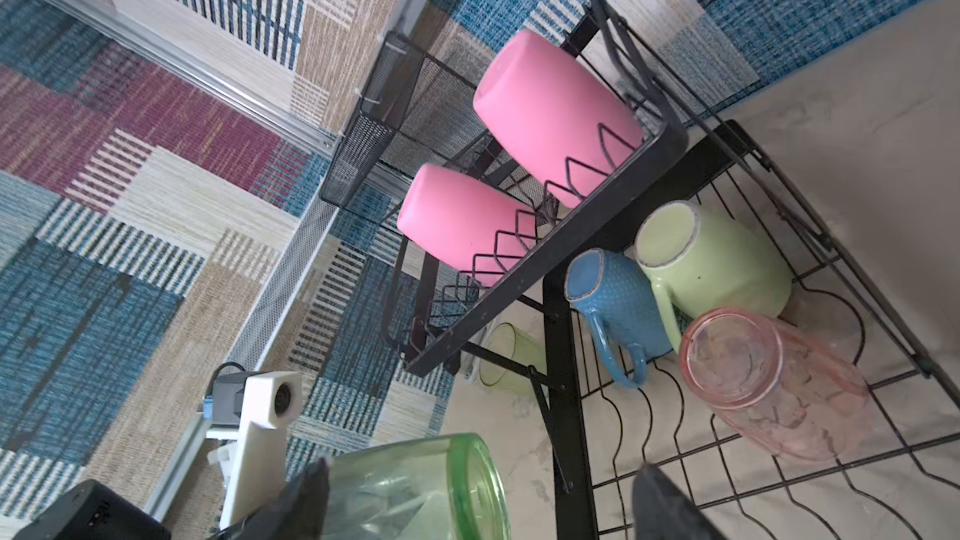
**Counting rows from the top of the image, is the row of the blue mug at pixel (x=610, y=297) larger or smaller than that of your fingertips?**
Smaller.

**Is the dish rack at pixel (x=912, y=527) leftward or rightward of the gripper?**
right

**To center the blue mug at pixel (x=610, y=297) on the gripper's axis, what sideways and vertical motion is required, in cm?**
11.9 to the right, then 10.5 down

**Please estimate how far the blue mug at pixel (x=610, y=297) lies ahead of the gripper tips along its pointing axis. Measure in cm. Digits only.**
25.5

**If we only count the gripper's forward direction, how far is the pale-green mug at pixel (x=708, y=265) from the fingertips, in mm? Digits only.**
204

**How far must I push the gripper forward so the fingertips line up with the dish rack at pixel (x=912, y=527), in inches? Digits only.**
3.2

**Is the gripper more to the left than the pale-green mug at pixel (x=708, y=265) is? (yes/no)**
Yes.

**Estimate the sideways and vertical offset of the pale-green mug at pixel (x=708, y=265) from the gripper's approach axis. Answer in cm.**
16.9 to the right, then 4.8 down

